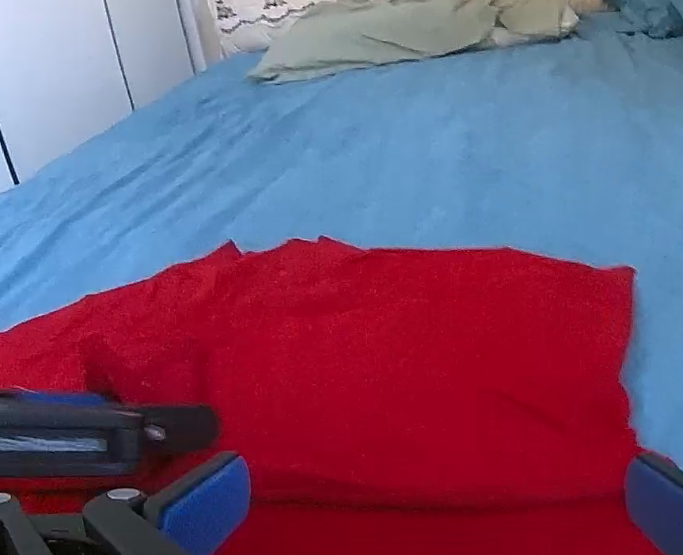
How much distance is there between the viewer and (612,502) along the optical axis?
0.557 feet

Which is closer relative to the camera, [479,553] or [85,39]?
[479,553]

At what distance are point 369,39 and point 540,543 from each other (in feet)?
3.657

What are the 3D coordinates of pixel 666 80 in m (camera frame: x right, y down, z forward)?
(0.394, -0.257, 0.626)

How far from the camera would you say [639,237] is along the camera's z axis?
31.8 cm

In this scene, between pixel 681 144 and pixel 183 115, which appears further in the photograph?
pixel 183 115

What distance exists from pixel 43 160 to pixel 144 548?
54.69 inches

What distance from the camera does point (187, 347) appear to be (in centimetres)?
32.2

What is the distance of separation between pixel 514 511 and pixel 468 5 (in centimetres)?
109.2

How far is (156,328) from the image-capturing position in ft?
1.171

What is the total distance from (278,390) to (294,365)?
0.018m

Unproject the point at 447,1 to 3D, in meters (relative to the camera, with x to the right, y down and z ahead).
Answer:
(0.195, -0.564, 1.089)

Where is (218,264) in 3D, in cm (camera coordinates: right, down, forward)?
(-8.9, -1.0, 41.9)

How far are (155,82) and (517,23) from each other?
112.7 centimetres

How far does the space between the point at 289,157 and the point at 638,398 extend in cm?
50.0

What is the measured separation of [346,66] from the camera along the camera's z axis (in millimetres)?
1123

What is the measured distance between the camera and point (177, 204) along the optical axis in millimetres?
592

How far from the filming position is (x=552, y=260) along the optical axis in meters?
0.315

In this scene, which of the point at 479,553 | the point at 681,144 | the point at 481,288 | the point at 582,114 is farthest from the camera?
the point at 582,114

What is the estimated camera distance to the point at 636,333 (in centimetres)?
24.4

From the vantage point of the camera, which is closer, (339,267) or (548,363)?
(548,363)

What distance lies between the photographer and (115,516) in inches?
3.24

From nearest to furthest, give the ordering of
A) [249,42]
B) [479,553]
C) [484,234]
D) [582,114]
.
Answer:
[479,553]
[484,234]
[582,114]
[249,42]
